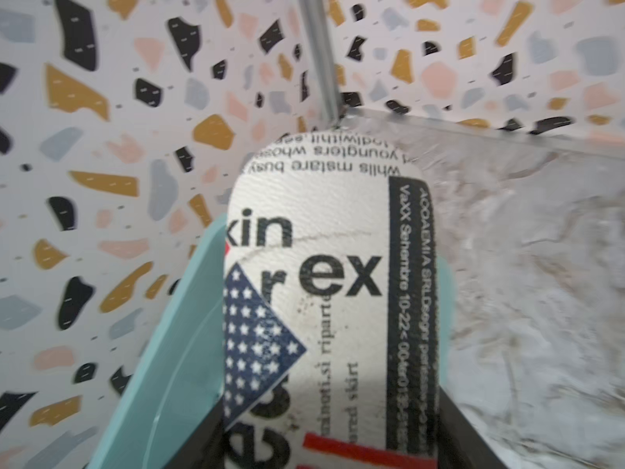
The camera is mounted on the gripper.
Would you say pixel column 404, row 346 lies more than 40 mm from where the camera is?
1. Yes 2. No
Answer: 1.
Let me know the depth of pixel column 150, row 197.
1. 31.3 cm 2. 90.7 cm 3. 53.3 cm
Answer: 1.
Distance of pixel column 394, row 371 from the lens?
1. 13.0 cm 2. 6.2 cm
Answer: 2.
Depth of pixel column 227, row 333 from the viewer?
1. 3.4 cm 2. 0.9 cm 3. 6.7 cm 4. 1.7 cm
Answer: 3.
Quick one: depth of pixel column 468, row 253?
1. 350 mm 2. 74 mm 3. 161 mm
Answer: 1.
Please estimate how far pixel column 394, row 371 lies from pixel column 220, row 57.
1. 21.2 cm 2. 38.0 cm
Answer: 2.
